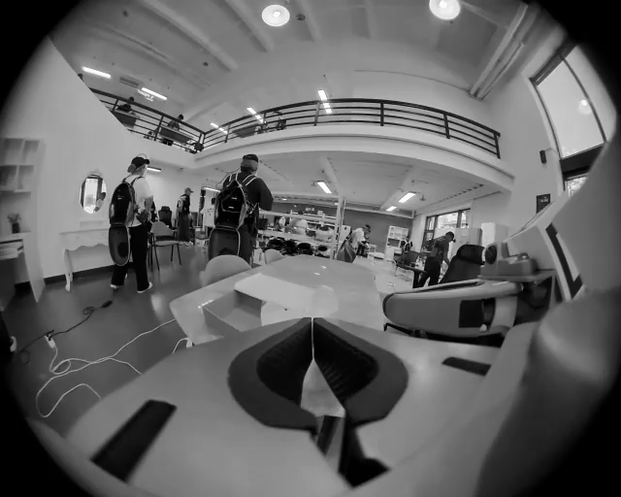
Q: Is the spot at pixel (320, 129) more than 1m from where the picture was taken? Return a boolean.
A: True
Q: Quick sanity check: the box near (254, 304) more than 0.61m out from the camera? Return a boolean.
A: False
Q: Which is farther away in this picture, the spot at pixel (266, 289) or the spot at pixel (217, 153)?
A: The spot at pixel (217, 153).
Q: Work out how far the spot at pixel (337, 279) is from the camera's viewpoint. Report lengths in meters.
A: About 0.85m.
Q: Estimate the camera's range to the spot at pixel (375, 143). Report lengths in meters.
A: About 2.07m.
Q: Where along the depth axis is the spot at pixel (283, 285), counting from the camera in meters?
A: About 0.49m.
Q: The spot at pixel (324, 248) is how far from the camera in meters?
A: About 2.91m.
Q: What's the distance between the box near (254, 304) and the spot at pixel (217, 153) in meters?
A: About 4.58m.
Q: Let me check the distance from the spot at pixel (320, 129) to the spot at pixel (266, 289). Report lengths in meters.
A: About 2.96m.
